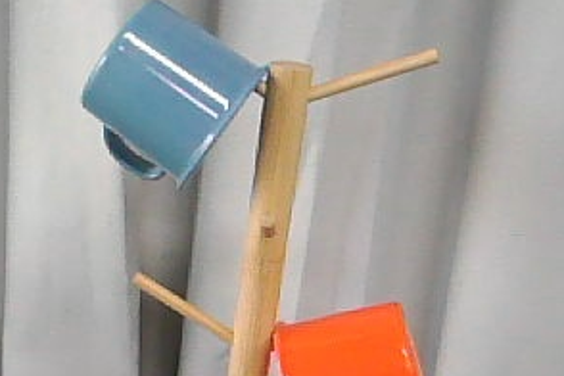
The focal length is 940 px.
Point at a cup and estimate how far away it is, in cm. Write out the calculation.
Position in the image: (167, 89)
Endpoints: (106, 52), (219, 135)
Size in the image = √((219 − 106)² + (135 − 52)²) = 140 px
Physical size ≈ 6.7 cm
Distance = focal length × physical size ÷ size in the image = 940 × 6.7 ÷ 140 = 45.0 cm
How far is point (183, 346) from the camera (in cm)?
70.0
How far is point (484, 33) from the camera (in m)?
0.602
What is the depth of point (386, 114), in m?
0.612
